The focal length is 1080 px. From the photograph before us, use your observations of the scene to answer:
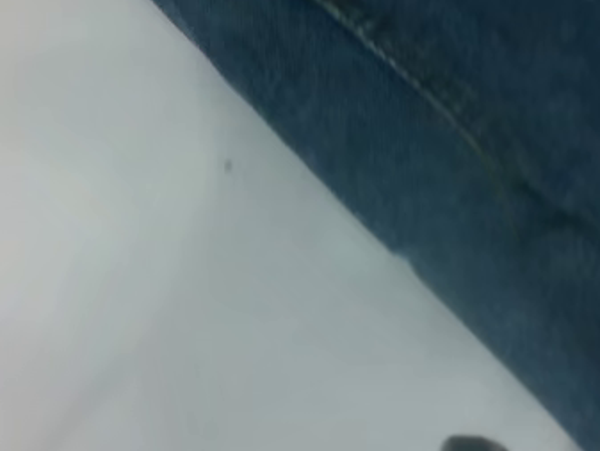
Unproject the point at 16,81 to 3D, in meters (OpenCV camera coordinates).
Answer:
(-0.079, -0.040, 0.309)

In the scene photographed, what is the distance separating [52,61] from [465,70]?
116 mm

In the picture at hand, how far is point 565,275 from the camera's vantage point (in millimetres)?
260

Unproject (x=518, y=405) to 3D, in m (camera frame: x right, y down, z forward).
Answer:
(0.054, 0.044, 0.264)

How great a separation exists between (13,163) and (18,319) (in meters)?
0.044

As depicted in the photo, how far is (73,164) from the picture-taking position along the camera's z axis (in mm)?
300

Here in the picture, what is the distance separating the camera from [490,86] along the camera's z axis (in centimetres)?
27.2

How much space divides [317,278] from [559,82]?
0.260 feet

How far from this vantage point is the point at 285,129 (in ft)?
0.931

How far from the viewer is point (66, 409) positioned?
29.0 centimetres

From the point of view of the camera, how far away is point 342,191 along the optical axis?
278 millimetres

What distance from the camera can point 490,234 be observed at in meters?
0.265

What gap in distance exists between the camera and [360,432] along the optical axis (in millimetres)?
272

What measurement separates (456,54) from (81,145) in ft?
0.346

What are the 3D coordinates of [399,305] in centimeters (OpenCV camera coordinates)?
(2.5, 2.0, 27.5)

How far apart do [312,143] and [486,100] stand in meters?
0.046

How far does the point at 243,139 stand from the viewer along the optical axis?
0.291 meters

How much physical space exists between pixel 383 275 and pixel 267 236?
3.3 centimetres
